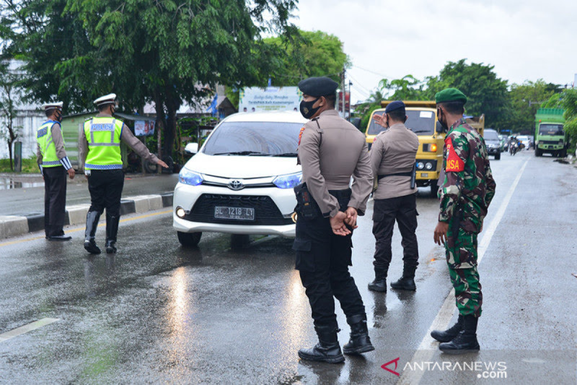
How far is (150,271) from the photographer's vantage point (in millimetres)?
6691

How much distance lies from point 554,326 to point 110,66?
17.8 meters

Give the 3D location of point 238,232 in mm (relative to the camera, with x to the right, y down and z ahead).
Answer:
(-590, 470, 7332)

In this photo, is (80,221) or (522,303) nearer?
(522,303)

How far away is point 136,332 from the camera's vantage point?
460 centimetres

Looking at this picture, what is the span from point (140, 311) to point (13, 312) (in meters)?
1.03

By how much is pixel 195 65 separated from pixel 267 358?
53.1 feet

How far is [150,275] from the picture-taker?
6.46 metres

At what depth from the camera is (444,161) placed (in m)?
4.35

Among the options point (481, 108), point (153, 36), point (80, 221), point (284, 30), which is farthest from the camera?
point (481, 108)

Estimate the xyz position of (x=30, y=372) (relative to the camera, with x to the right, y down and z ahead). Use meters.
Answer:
(-1.58, 1.10, 3.79)

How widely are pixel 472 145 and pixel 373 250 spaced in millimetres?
4060

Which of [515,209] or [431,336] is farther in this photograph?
[515,209]

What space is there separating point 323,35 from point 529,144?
26.8 m

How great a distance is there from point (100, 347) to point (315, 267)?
5.24 ft

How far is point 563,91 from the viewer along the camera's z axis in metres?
32.5

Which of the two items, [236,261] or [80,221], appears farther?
[80,221]

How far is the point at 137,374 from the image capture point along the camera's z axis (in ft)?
12.4

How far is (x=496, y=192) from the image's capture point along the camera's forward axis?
16.5 m

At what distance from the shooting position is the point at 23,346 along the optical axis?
4258 millimetres

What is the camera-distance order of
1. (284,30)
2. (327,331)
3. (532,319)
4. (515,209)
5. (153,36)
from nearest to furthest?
(327,331) < (532,319) < (515,209) < (153,36) < (284,30)

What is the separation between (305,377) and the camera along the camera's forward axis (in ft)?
12.4

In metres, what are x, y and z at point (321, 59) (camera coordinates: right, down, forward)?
(3.59, -14.27, 66.44)
